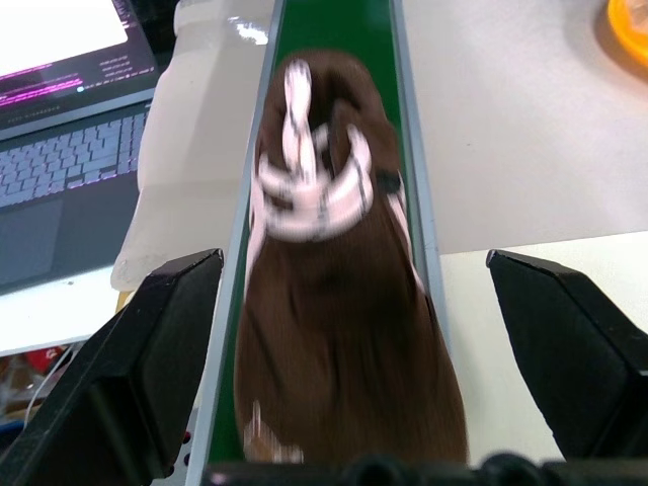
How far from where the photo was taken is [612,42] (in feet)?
1.011

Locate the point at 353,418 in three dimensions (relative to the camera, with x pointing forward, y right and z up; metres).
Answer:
(0.129, 0.009, -0.056)

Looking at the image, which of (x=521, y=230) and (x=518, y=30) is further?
(x=518, y=30)

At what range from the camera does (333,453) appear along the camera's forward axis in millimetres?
125

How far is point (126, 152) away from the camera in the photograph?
1.325 ft

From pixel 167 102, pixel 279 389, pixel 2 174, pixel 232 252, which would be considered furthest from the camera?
pixel 2 174

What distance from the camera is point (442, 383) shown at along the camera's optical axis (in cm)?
13.5

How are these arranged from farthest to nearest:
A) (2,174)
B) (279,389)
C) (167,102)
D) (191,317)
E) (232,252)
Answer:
1. (2,174)
2. (167,102)
3. (232,252)
4. (279,389)
5. (191,317)

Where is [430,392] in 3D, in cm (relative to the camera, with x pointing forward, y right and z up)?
(13.3, 3.5, -4.9)

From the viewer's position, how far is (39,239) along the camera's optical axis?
0.375m

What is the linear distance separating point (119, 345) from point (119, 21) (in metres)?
0.420

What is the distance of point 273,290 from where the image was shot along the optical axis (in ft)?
0.483

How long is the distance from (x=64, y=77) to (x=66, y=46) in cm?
3.2

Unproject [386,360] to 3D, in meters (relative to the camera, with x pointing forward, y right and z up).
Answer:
(0.137, 0.021, -0.040)

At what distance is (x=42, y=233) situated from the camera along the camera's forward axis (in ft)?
1.237

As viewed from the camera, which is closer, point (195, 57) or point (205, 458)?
point (205, 458)

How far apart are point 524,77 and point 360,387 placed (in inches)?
10.93

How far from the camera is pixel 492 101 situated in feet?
0.941

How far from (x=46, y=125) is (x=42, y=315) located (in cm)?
22.0

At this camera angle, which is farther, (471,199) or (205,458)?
(471,199)

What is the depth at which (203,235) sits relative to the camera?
25.1 centimetres

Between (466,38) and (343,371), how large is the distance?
1.018 feet

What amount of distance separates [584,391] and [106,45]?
0.463 meters
